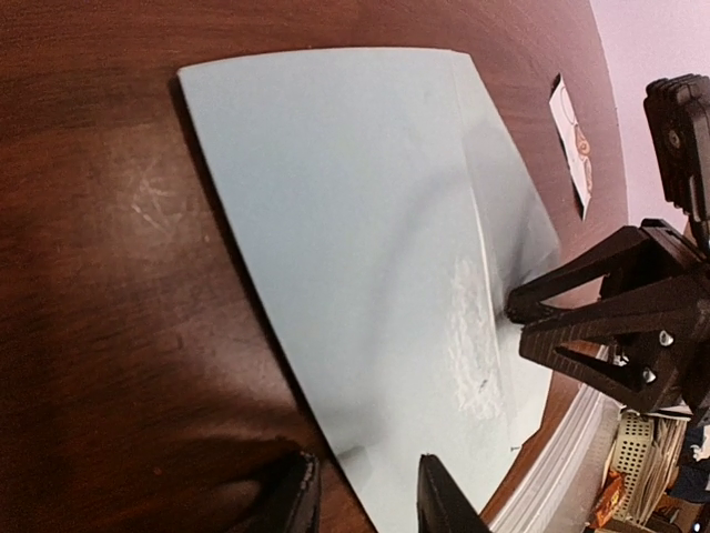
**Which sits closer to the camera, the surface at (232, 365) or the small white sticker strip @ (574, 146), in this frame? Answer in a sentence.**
Of the surface at (232, 365) and the small white sticker strip @ (574, 146), nearest the camera position is the surface at (232, 365).

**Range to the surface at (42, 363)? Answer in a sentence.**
The surface at (42, 363) is at a depth of 0.050 meters.

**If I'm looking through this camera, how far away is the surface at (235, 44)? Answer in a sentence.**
The depth of the surface at (235, 44) is 0.074 meters.

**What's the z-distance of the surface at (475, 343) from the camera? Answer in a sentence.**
In camera coordinates, the surface at (475, 343) has a depth of 0.151 meters.

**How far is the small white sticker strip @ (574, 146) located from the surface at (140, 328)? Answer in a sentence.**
The estimated distance from the surface at (140, 328) to the small white sticker strip @ (574, 146) is 0.315 meters.

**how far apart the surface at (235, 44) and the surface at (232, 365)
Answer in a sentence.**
From the surface at (235, 44) to the surface at (232, 365) it is 0.076 meters.

